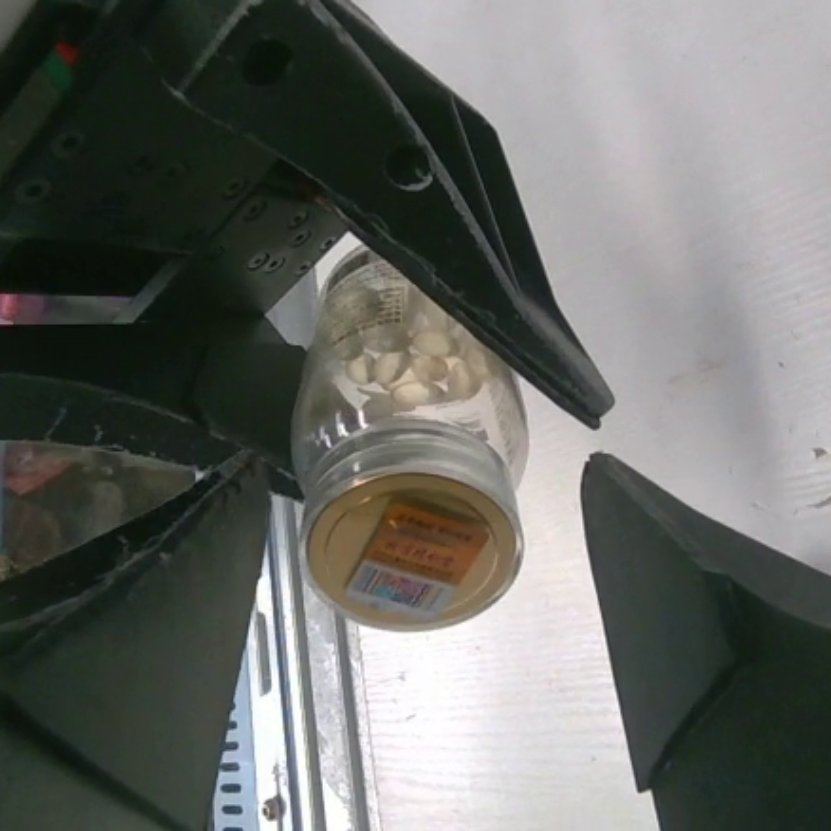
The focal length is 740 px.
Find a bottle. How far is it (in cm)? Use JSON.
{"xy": [412, 418], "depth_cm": 13.4}
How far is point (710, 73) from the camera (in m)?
0.32
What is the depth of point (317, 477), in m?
0.13
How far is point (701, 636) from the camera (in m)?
0.08
